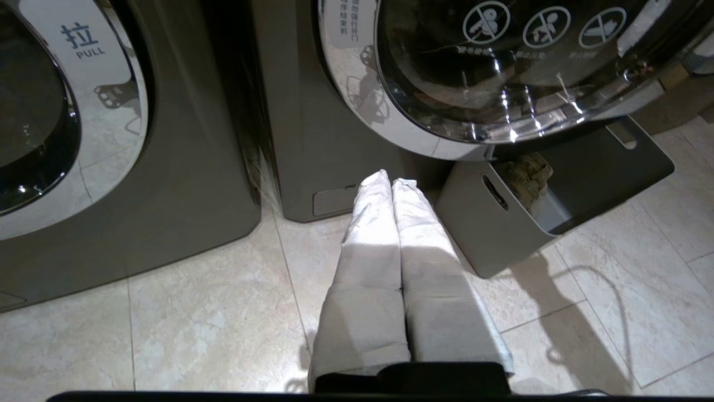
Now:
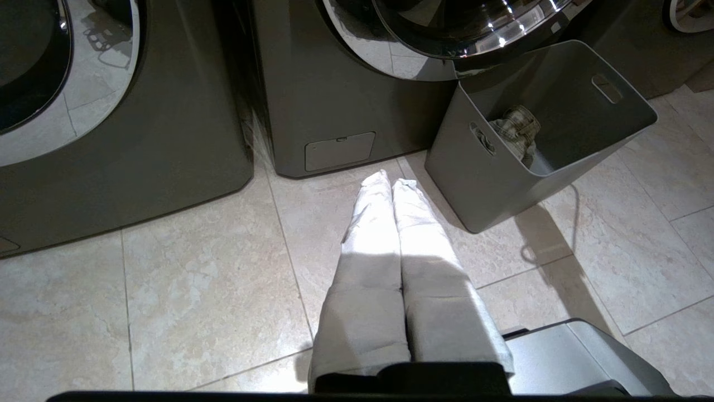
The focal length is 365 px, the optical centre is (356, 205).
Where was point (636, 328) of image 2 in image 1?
[654, 380]
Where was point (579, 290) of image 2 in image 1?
[594, 338]
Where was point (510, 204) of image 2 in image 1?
[523, 256]
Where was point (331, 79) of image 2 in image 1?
[340, 136]
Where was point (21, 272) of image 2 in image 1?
[27, 324]
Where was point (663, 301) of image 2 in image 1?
[682, 350]
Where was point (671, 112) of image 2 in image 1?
[685, 144]
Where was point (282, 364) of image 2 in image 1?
out of view
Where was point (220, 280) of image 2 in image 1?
[226, 330]
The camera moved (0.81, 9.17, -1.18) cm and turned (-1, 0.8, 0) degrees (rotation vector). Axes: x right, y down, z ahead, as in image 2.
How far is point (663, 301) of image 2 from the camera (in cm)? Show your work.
Match in image 1: (682, 350)
Lens distortion: small
With the camera's turn undone = (682, 350) rotated by (1, -0.8, 0) degrees = (671, 341)
Disparity in y = 341 − 301 = 40 px
Pixels from centre = 341 − 205 = 136 px
Depth = (focal length × move down − pixels from centre × move ahead) / disparity = (365 × 9.17 − 136 × (-1.18)) / 40 = (3347.05 − (-160.48)) / 40 = 3507.53 / 40 = 87.7 cm
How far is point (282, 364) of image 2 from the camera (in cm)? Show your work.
Match in image 1: out of view, so can't triangulate
Depth ≈ 70.5 cm
